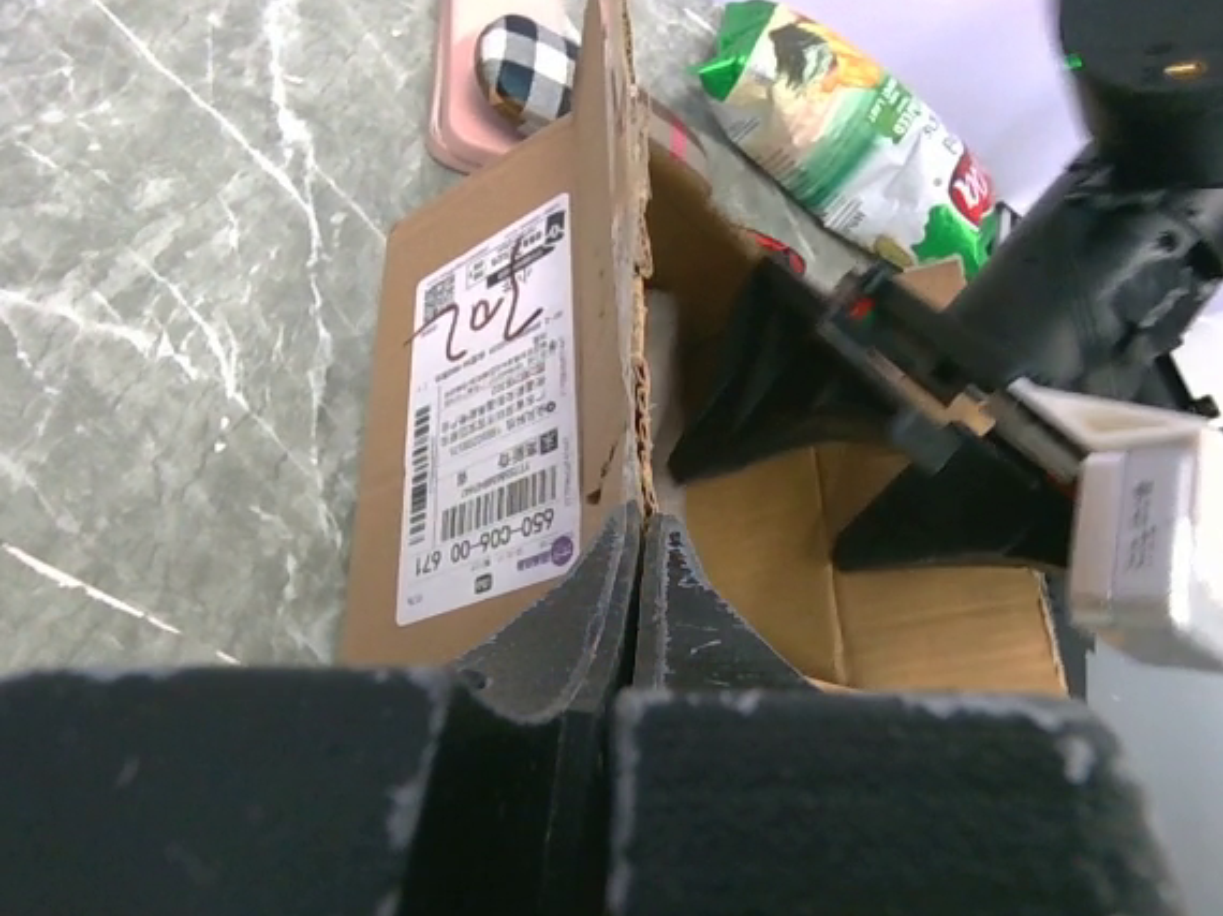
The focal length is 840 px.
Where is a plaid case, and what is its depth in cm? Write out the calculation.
Location: (526, 61)
Edges: (516, 128), (531, 19)
Size in the image = sqrt((531 - 516)^2 + (128 - 19)^2) = 110 px
True size ≈ 5.6 cm
Depth = focal length * true size / size in the image = 840 * 5.6 / 110 = 42.8 cm
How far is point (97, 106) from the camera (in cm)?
36.5
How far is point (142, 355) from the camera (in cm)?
33.4
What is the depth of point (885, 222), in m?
0.583
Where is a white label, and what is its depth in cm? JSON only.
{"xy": [494, 500], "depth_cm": 23.2}
